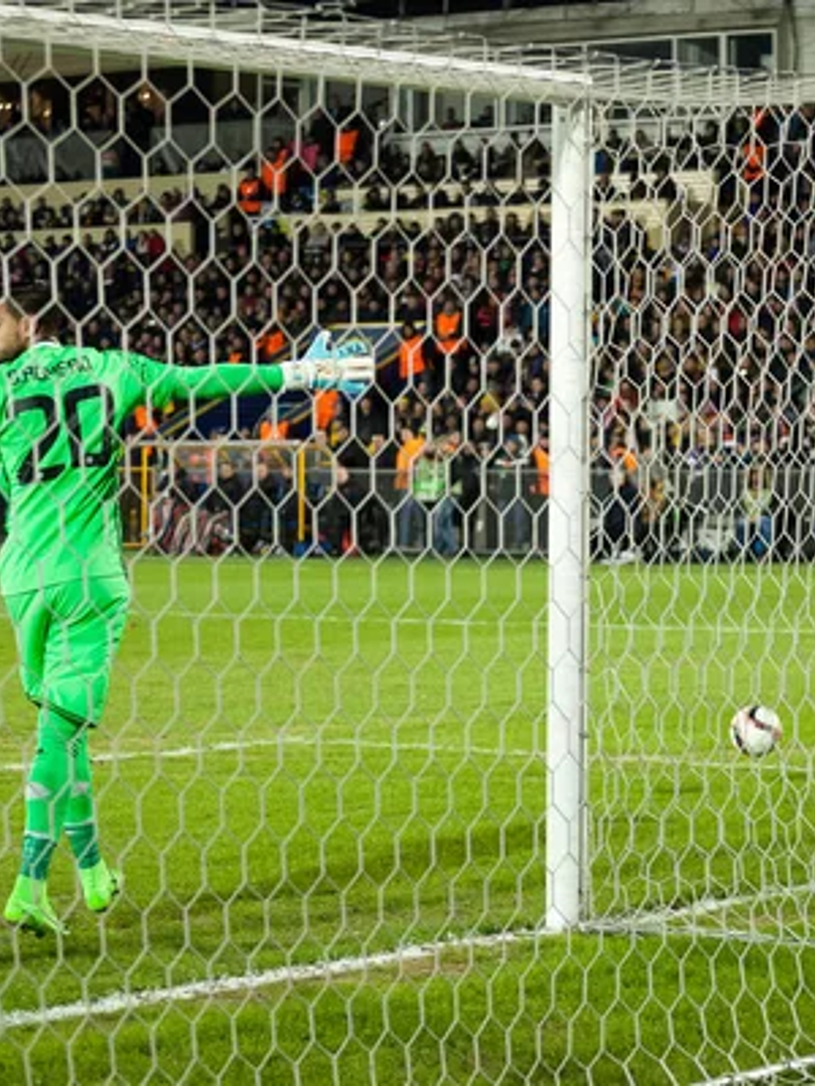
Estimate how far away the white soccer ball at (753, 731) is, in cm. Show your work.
Opposite edges: (729, 731), (782, 731)
Real size ~ 22.3 cm
Apparent size = 782 - 729 = 53 px
Focal length ~ 4740 px
Distance from the camera = focal length * real size / apparent size = 4740 * 22.3 / 53 = 1994.4 cm
